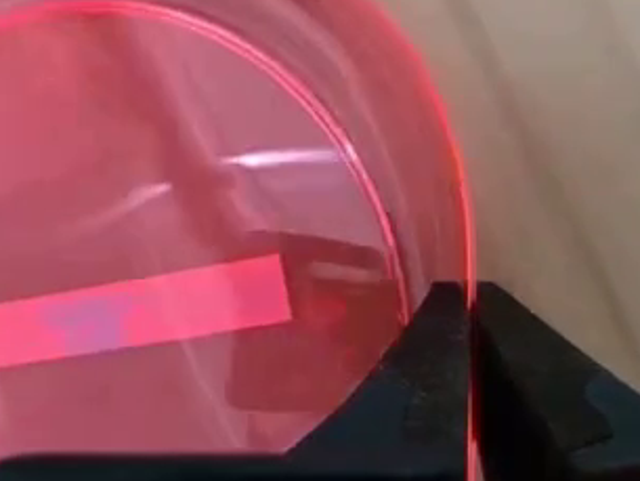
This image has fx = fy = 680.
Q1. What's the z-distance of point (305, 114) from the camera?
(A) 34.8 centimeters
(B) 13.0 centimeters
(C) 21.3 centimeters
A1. B

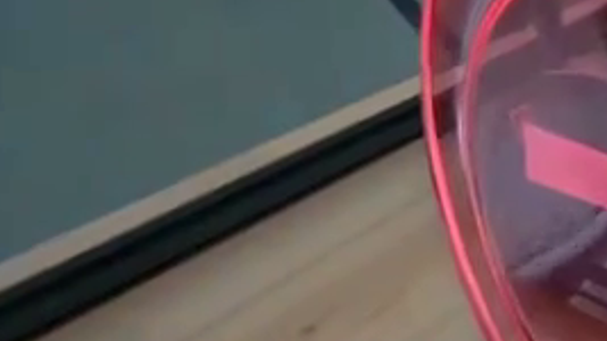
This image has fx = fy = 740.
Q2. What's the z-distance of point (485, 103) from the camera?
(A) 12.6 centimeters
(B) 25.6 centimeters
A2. A

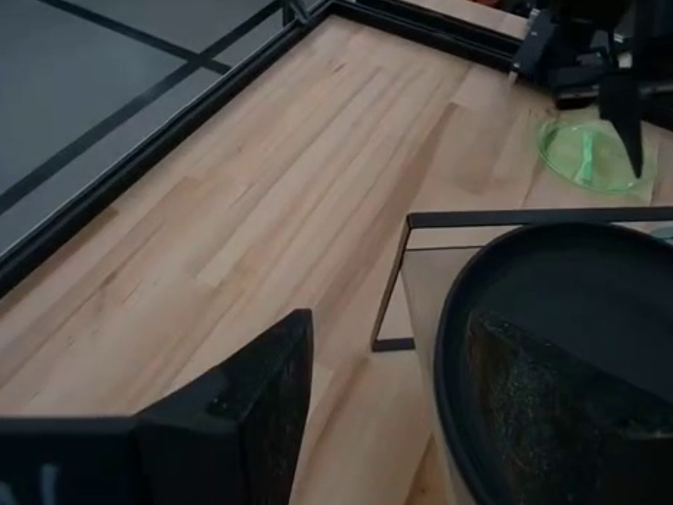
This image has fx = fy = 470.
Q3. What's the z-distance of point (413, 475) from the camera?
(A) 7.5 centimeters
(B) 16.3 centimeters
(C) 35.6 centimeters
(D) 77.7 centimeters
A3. C

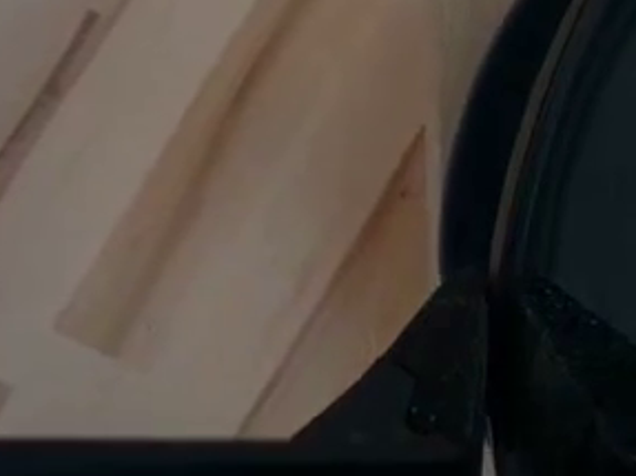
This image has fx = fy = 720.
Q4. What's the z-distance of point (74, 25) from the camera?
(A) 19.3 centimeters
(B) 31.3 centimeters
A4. B

